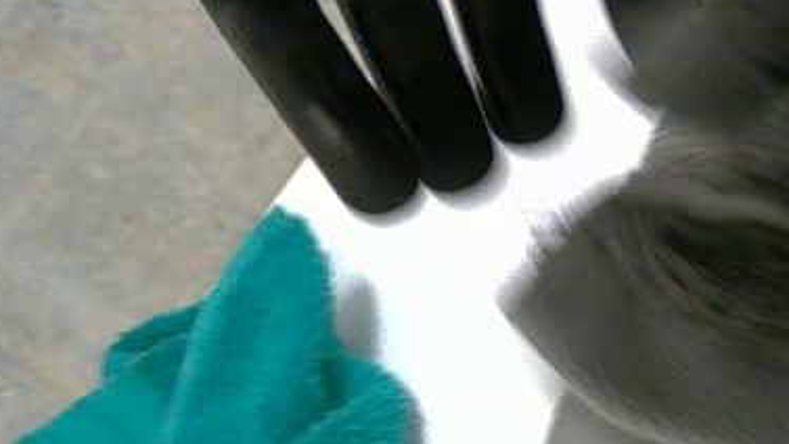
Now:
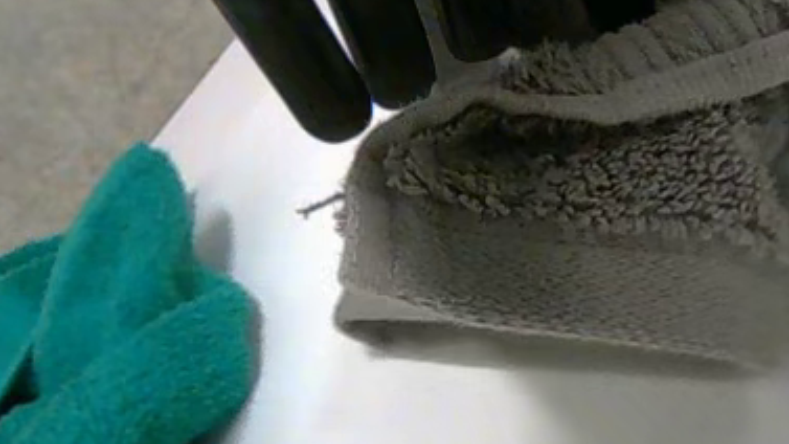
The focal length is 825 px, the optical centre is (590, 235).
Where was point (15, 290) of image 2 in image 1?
[144, 377]
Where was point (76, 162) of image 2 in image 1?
[202, 219]
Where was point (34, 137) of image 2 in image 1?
[161, 194]
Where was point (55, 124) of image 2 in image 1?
[182, 180]
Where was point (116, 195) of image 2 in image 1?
[252, 271]
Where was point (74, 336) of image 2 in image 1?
[208, 443]
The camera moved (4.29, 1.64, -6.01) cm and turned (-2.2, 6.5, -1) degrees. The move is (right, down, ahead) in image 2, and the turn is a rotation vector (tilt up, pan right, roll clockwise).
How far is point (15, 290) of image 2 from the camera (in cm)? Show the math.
Same point in image 1: (144, 377)
Lens distortion: small
With the camera's turn undone = (144, 377) rotated by (2.2, -6.5, 1) degrees = (15, 344)
Parallax in y = 344 - 290 = 54 px
Pixels from centre = 344 - 235 = 109 px
Depth = (focal length * move down - pixels from centre * move ahead) / parallax = (825 * 1.64 - 109 * (-6.01)) / 54 = (1353 - (-655.09)) / 54 = 2008.09 / 54 = 37.2 cm
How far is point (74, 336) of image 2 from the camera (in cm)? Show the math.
Same point in image 1: (208, 443)
Lens distortion: small
With the camera's turn undone = (208, 443) rotated by (2.2, -6.5, 1) degrees = (88, 414)
Parallax in y = 414 - 336 = 78 px
Pixels from centre = 414 - 235 = 179 px
Depth = (focal length * move down - pixels from centre * move ahead) / parallax = (825 * 1.64 - 179 * (-6.01)) / 78 = (1353 - (-1075.79)) / 78 = 2428.79 / 78 = 31.1 cm
